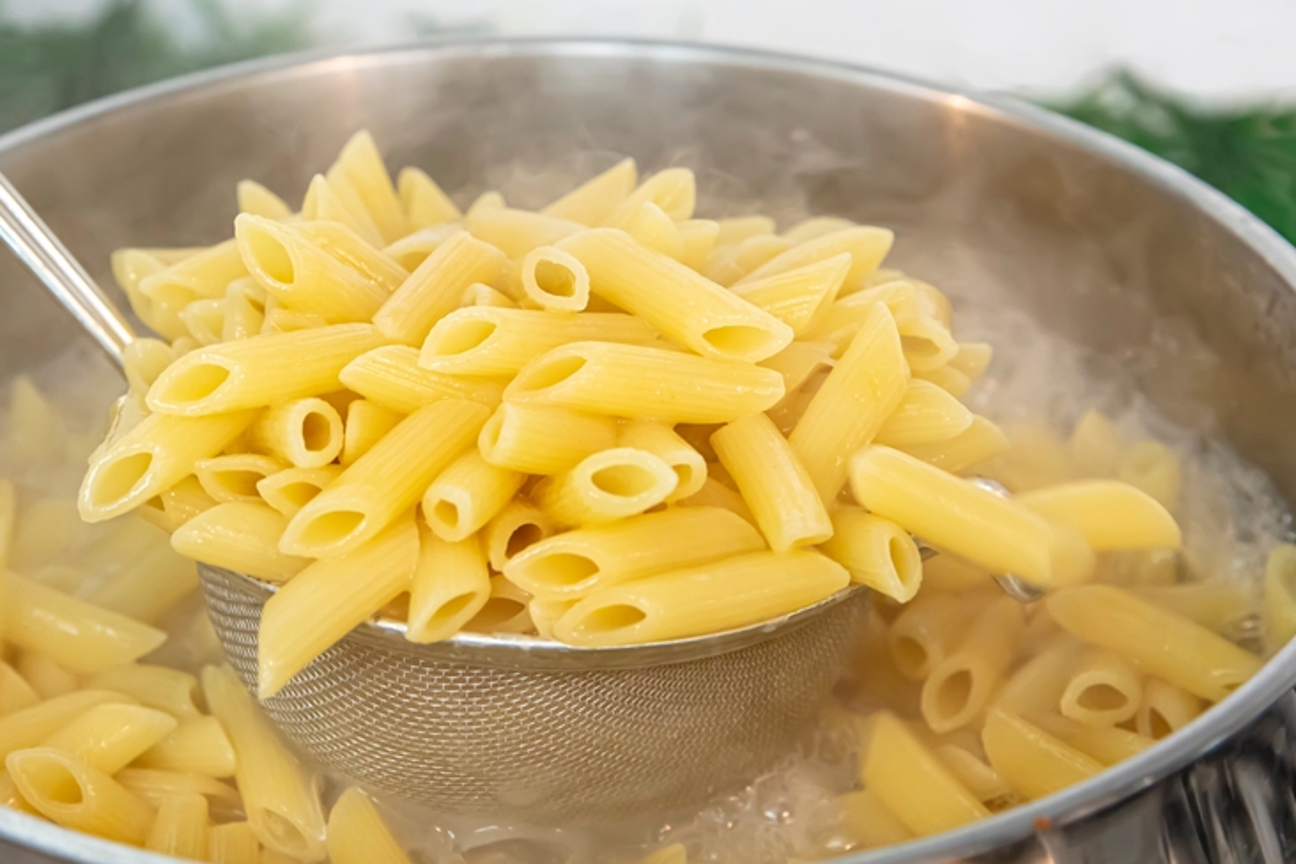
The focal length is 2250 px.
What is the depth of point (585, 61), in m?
0.489
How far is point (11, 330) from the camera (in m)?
0.471
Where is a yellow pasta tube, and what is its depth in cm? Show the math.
Position in the image: (702, 601)
Endpoints: (553, 629), (847, 572)
Span in pixels = √((847 − 553)² + (629 − 572)²) = 299 px
Physical span ≈ 4.7 cm
Distance = focal length × physical span ÷ span in pixels = 2250 × 4.7 ÷ 299 = 35.4 cm
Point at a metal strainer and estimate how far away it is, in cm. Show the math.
Position in the image: (547, 709)
Endpoints: (239, 677), (813, 709)
Span in pixels = √((813 − 239)² + (709 − 677)²) = 575 px
Physical span ≈ 9.6 cm
Distance = focal length × physical span ÷ span in pixels = 2250 × 9.6 ÷ 575 = 37.6 cm
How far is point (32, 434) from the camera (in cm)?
45.0
